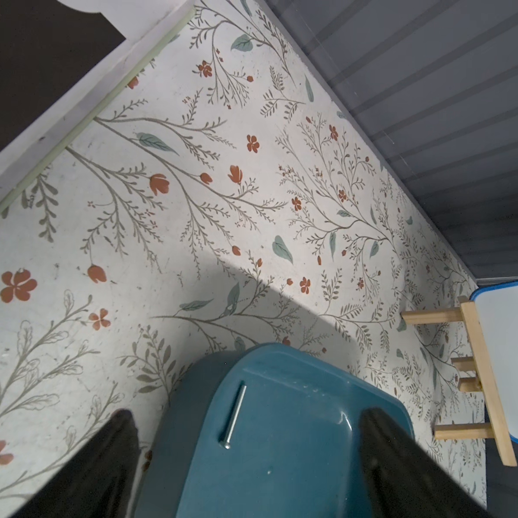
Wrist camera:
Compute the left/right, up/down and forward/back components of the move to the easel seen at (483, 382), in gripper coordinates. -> right by 30.3 cm; down by 20.8 cm; forward by 19.9 cm
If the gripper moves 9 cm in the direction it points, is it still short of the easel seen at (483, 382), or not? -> yes
